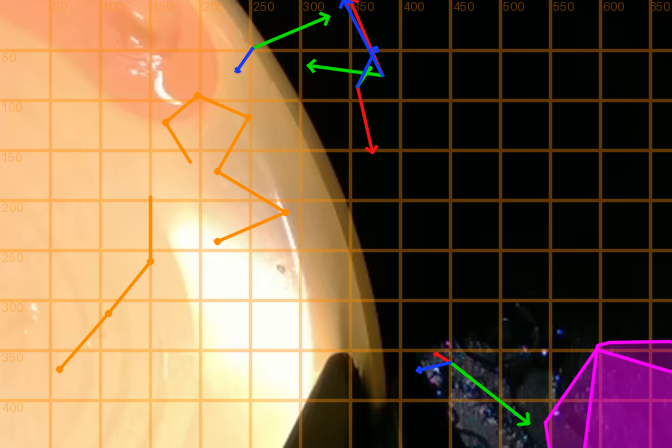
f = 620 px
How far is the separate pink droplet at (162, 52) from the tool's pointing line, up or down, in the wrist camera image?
Up: 5.0 cm.
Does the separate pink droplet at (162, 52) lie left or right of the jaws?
Left.
